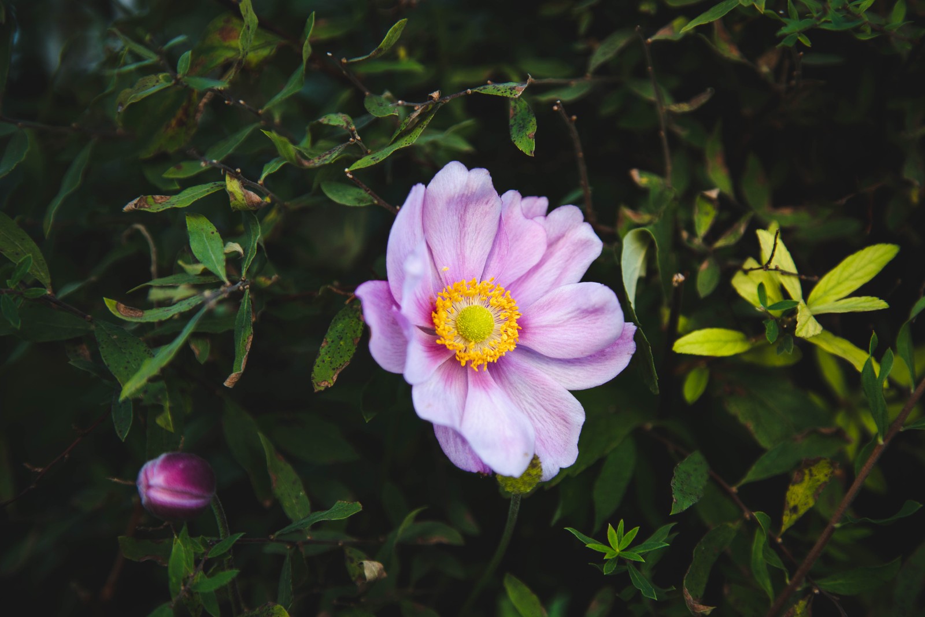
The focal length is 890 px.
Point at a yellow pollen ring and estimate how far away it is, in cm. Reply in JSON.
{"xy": [476, 321], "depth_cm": 19.5}
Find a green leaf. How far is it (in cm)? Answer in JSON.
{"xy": [792, 455], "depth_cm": 20.5}
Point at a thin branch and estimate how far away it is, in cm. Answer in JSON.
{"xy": [658, 107], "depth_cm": 22.0}
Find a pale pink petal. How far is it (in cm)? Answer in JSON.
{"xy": [544, 412], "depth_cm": 19.0}
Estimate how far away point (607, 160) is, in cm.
25.6
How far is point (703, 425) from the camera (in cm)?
22.9
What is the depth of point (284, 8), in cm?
24.7
